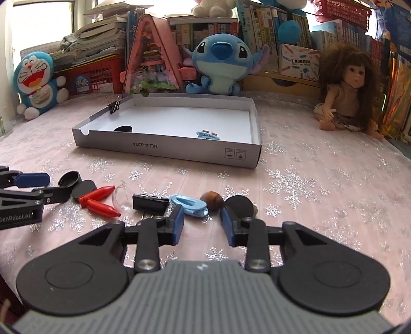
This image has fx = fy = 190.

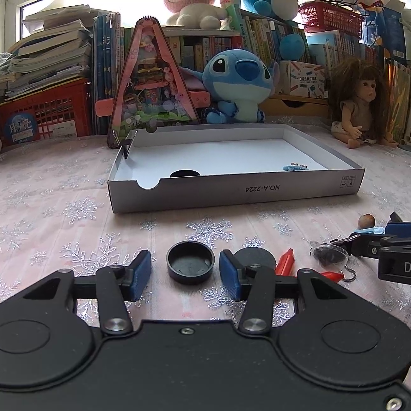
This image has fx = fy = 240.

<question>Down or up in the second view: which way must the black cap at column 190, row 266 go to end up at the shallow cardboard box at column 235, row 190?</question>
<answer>up</answer>
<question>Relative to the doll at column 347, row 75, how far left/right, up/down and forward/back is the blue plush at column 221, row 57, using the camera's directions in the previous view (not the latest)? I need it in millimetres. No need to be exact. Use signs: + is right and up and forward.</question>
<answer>[-312, 25, 52]</answer>
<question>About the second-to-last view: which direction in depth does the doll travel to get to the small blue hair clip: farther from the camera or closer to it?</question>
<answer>closer</answer>
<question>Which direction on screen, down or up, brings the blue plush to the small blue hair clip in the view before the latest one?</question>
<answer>down</answer>
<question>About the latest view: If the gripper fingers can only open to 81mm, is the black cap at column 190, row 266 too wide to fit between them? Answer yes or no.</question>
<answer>No.</answer>
